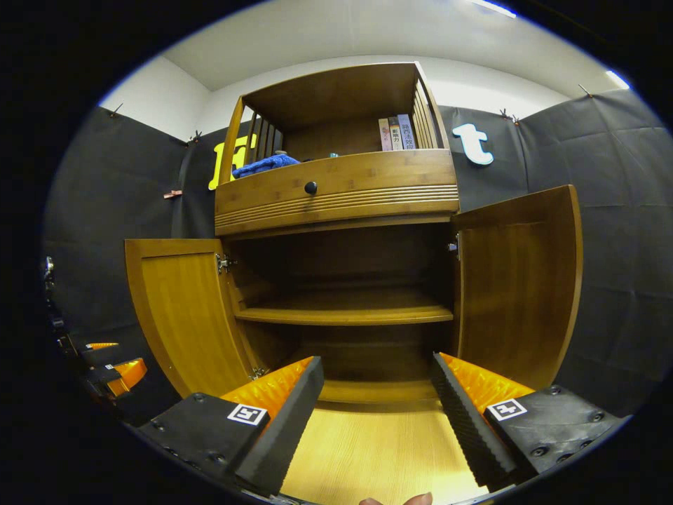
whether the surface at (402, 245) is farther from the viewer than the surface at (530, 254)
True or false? true
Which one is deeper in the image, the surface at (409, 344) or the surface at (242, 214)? the surface at (409, 344)
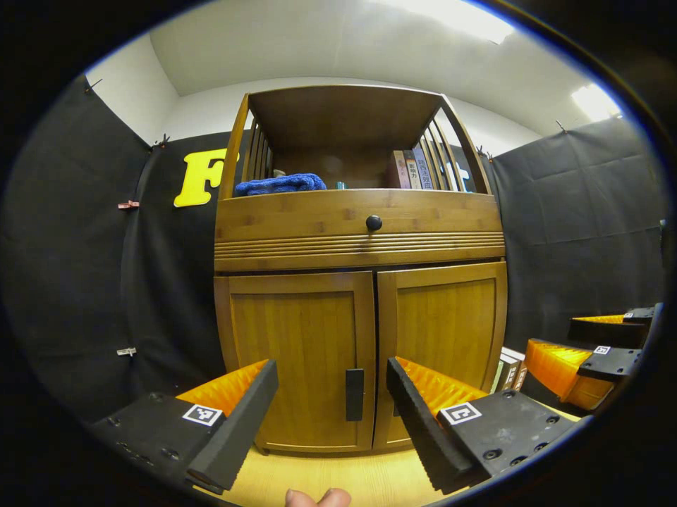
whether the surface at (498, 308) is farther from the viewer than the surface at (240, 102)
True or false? false
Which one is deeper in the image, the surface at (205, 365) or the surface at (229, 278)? the surface at (205, 365)
